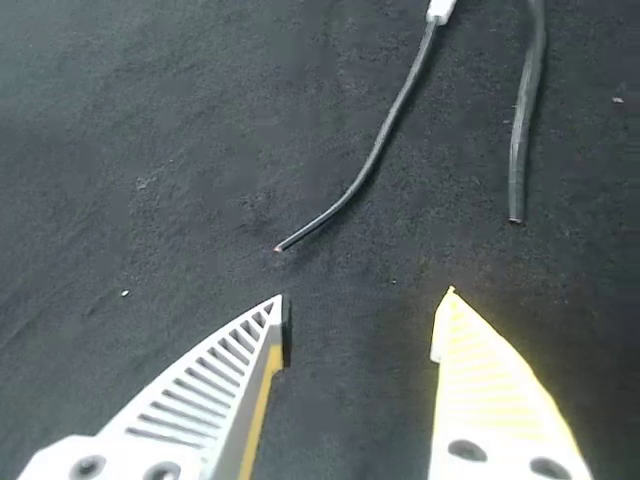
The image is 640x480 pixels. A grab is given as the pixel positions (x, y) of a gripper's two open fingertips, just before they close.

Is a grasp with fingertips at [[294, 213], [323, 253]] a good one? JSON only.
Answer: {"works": true}

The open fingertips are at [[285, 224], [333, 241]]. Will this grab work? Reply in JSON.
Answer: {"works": false, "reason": "slips"}

